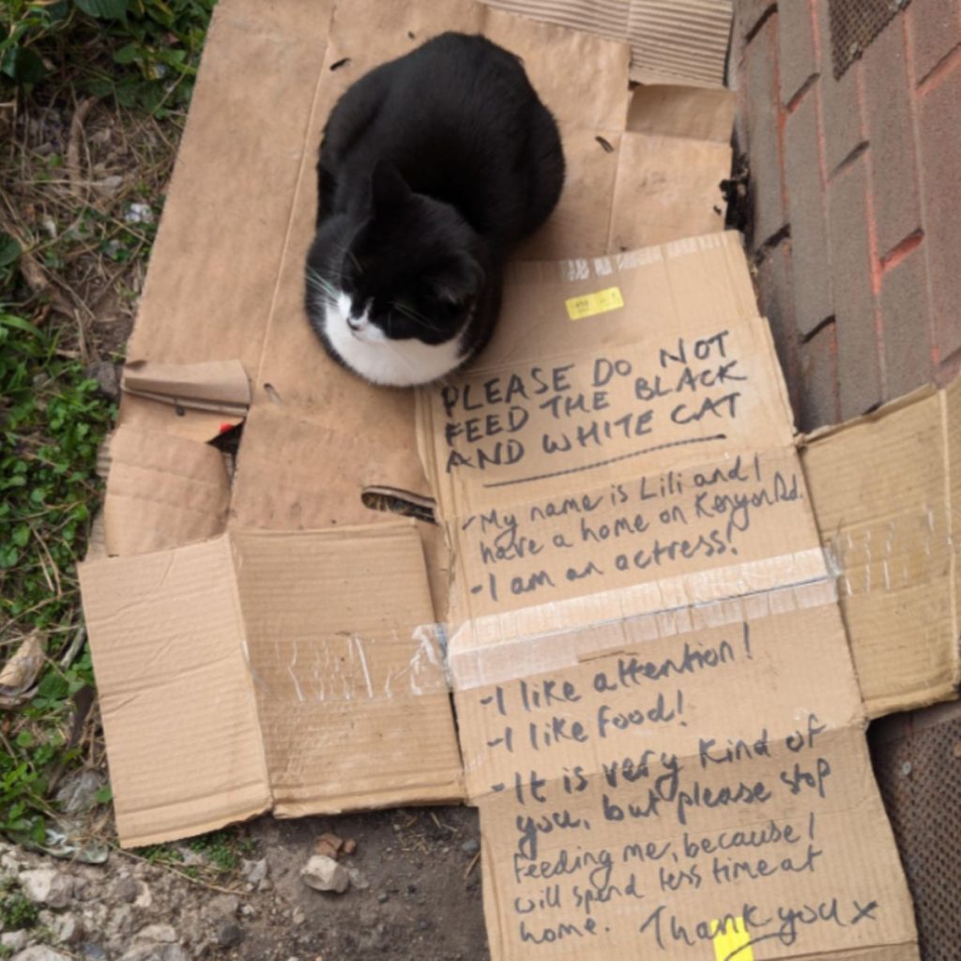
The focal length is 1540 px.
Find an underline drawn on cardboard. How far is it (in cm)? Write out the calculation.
Pixel: (609, 461)
Endpoints: (484, 485), (724, 435)
Apparent size = sqrt((724 - 484)^2 + (485 - 435)^2) = 245 px
True size: about 21.8 cm
Distance = focal length * true size / apparent size = 1540 * 21.8 / 245 = 137.0 cm
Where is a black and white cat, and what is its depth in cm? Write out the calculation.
Pixel: (428, 205)
Endpoints: (370, 378), (482, 38)
Apparent size = sqrt((482 - 370)^2 + (378 - 38)^2) = 358 px
True size: about 32.0 cm
Distance = focal length * true size / apparent size = 1540 * 32.0 / 358 = 137.7 cm
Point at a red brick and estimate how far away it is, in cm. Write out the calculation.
Pixel: (852, 290)
Endpoints: (846, 169), (860, 413)
Apparent size = sqrt((860 - 846)^2 + (413 - 169)^2) = 244 px
True size: about 20.8 cm
Distance = focal length * true size / apparent size = 1540 * 20.8 / 244 = 131.3 cm
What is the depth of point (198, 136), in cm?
149.8
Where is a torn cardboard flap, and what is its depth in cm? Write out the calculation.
Pixel: (268, 680)
Endpoints: (101, 689), (441, 669)
Apparent size = sqrt((441 - 101)^2 + (689 - 669)^2) = 341 px
True size: about 29.3 cm
Distance = focal length * true size / apparent size = 1540 * 29.3 / 341 = 132.3 cm
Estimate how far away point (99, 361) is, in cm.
150.5
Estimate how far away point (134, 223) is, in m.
1.55
